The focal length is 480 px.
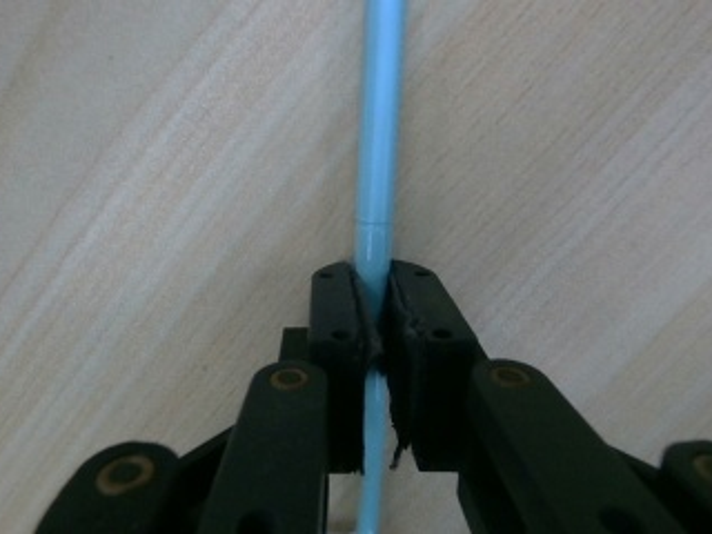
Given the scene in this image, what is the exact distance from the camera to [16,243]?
10.6 centimetres

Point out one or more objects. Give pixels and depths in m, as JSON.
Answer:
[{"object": "pale blue straw", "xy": [379, 134], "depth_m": 0.102}]

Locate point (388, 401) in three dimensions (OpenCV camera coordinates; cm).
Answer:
(0.6, 2.7, 9.8)

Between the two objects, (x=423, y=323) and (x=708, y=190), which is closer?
(x=423, y=323)

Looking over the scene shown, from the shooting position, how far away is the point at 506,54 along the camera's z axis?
0.104 m

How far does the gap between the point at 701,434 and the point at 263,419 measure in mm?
121

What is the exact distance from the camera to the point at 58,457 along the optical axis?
117 mm

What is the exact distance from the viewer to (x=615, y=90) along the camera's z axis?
0.107 meters

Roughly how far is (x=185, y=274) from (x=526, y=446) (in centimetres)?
8.2

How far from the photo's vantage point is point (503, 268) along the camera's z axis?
4.47 inches

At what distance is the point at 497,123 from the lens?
0.350 ft

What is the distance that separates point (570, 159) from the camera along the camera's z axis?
0.109 m

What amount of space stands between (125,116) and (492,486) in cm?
9.9

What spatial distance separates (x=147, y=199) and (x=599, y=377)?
115 millimetres

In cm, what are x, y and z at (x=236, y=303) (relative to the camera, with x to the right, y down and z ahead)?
(-2.8, 0.9, 11.2)

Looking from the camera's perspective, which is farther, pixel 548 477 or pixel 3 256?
pixel 3 256

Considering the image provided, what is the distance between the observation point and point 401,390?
0.080m

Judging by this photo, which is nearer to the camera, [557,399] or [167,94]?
[557,399]
